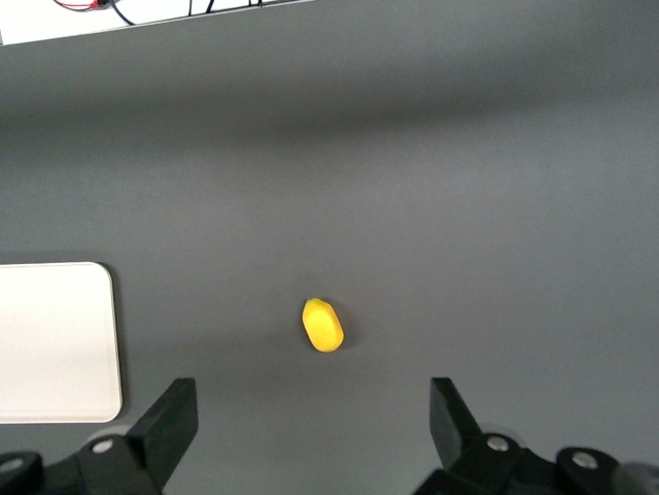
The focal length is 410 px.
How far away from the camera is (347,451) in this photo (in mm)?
607

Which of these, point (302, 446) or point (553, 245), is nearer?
point (553, 245)

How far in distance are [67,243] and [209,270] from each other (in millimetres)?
222

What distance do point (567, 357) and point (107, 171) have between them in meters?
0.708

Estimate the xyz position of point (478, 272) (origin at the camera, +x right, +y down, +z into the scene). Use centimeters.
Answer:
(19.9, 3.9, 57.0)

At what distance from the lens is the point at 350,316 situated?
23.10 inches

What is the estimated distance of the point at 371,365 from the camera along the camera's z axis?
1.940 ft

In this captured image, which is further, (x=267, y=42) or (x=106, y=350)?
(x=106, y=350)

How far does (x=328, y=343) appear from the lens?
0.550m

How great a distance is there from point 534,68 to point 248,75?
0.388 metres

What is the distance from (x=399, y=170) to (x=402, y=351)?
256mm

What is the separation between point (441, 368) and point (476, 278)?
14.4 centimetres

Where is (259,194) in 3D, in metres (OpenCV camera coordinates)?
(-0.108, -0.072, 0.584)

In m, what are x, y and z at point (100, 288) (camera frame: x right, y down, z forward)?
(-0.351, 0.065, 0.613)

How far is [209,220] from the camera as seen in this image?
0.592m

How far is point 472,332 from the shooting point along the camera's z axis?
577 mm

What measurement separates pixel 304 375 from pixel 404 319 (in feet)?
0.553

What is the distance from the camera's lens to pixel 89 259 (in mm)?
615

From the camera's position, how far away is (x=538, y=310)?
22.41 inches

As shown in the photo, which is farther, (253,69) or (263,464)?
(263,464)

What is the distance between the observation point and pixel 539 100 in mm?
550
